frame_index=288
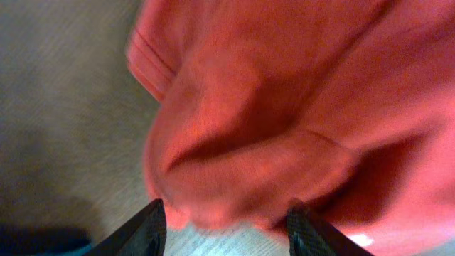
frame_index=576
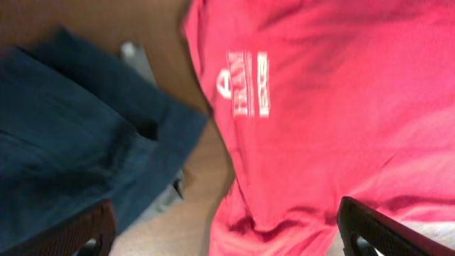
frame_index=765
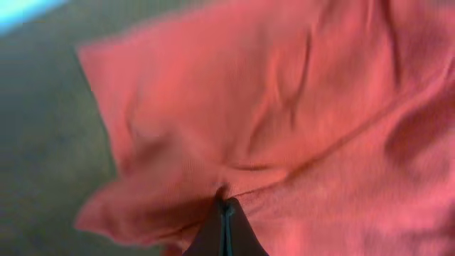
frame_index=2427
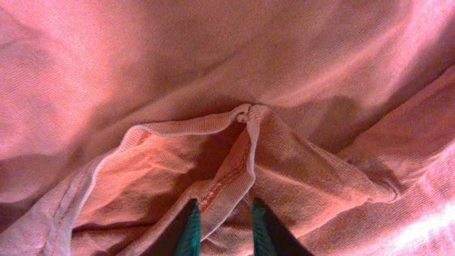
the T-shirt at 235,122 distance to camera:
10.2 centimeters.
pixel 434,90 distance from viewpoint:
10.3 centimeters.
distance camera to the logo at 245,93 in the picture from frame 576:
36.9 centimeters.
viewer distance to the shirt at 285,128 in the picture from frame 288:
14.5 centimeters.
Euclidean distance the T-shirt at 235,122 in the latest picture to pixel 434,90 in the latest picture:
9.1 centimeters.
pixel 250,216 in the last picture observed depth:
10.2 centimeters.
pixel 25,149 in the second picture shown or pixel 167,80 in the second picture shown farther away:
Pixel 167,80 in the second picture shown.
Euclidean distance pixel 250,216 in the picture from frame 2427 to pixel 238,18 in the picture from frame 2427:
8.7 centimeters.
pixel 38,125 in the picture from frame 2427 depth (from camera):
10.9 centimeters.
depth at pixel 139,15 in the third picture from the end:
37.7 centimeters.
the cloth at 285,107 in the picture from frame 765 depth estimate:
13.9 centimeters.
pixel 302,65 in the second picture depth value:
36.5 centimeters.
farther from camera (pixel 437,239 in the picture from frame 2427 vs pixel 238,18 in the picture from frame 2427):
Pixel 437,239 in the picture from frame 2427.
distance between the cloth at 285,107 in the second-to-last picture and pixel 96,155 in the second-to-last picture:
12.1 centimeters.
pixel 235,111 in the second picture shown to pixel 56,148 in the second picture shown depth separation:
9.0 centimeters.
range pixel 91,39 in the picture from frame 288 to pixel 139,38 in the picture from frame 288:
3.4 centimeters.
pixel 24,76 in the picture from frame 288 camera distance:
15.7 centimeters.
